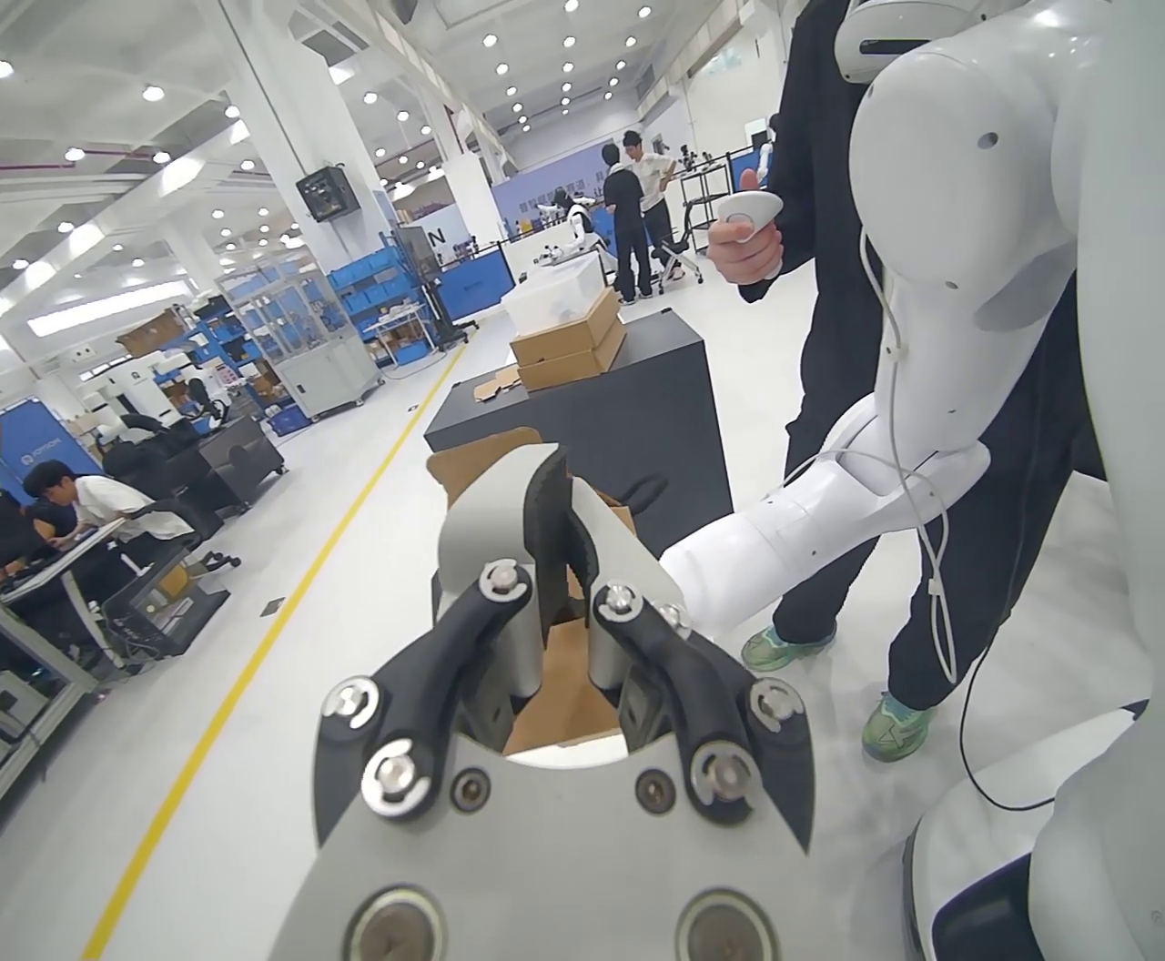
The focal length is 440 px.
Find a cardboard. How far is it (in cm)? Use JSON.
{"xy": [592, 361], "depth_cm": 101.0}
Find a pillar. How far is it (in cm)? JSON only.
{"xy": [297, 118], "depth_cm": 435.5}
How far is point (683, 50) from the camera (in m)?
5.89
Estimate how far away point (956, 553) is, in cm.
63.6
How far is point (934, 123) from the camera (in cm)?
17.4
